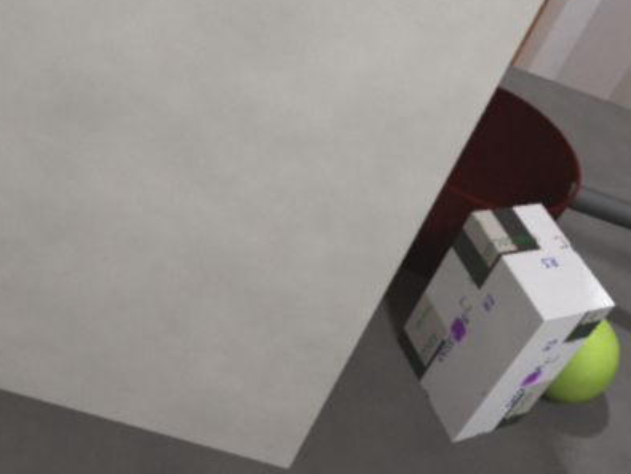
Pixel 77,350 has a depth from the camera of 50 centimetres.
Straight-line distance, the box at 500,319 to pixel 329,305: 15 centimetres.
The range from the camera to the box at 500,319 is 55 centimetres.
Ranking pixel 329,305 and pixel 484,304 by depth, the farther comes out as pixel 484,304.
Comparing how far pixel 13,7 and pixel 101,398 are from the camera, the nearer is pixel 13,7.
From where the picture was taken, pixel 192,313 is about 47 centimetres away.
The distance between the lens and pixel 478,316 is 56 centimetres.
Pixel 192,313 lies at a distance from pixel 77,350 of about 8 centimetres.
